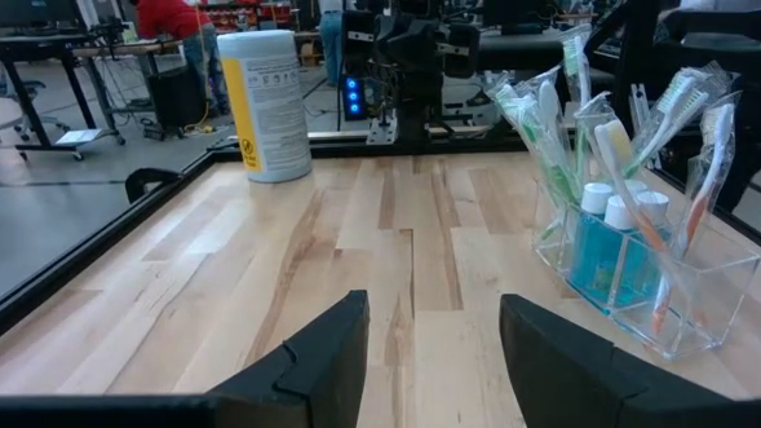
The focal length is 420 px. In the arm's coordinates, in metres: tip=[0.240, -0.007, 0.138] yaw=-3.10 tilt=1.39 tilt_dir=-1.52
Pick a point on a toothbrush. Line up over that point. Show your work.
Toothbrush: pixel (724, 122)
Going straight down, the gripper lands: below the picture
Error right in the picture ≈ 0.205 m
Error up in the picture ≈ 0.190 m
Picture right, in the arm's axes = (cos(yaw), sin(yaw)) = (cos(-3.10), sin(-3.10)) = (-0.999, -0.042)
Picture up, in the arm's axes = (-sin(yaw), cos(yaw)) = (0.042, -0.999)
Move = error right * picture right + error up * picture up = 0.205 * (-0.999, -0.042) + 0.190 * (0.042, -0.999) = (-0.197, -0.198) m
Target = tip + move = (0.240, -0.007) + (-0.197, -0.198) = (0.043, -0.205) m
Length of the move = sqrt((-0.197)^2 + (-0.198)^2) = 0.279 m
Lined up already (within 0.02 m)? 0.279 >= 0.02, so no
